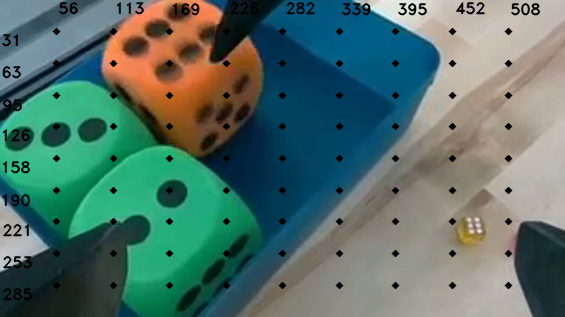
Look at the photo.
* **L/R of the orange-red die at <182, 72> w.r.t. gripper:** left
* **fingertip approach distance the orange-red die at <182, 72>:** 23.7 cm
